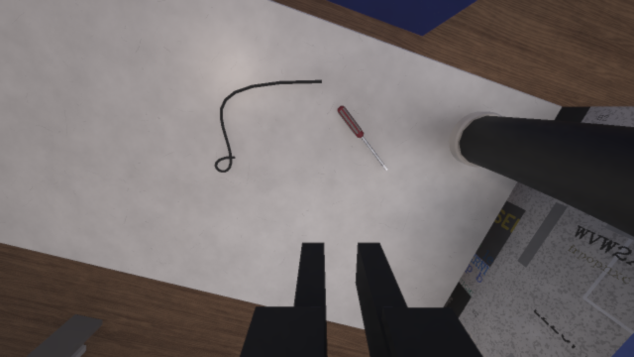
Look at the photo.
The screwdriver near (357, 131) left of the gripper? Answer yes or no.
No

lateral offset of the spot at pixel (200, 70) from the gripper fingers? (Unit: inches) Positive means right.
-7.8

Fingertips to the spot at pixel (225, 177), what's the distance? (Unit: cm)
34.9

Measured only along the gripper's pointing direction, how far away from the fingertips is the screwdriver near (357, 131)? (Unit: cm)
28.7

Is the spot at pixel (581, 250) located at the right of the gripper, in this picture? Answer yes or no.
Yes

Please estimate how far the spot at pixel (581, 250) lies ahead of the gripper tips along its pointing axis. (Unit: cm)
19.3

